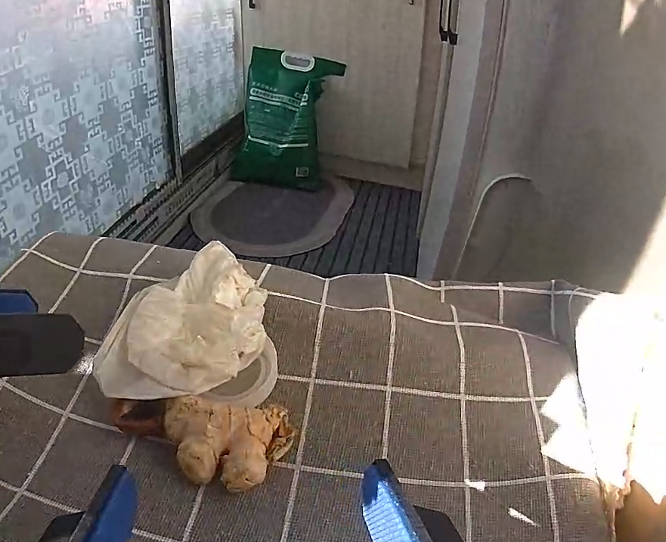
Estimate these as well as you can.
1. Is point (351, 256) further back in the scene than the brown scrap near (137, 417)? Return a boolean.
true
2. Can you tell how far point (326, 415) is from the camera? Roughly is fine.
18 centimeters
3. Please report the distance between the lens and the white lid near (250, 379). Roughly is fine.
17 centimeters
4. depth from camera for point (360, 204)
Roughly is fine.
133 centimeters
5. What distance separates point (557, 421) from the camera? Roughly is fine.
17 centimeters
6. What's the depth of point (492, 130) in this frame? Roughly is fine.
47 centimeters
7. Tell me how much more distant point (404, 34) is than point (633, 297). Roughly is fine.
102 centimeters
